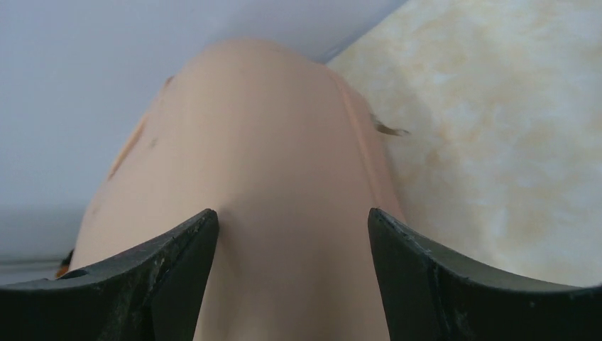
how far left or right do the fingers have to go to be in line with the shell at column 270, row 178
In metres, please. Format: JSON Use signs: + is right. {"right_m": -0.012}
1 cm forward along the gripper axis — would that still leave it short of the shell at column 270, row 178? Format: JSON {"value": true}
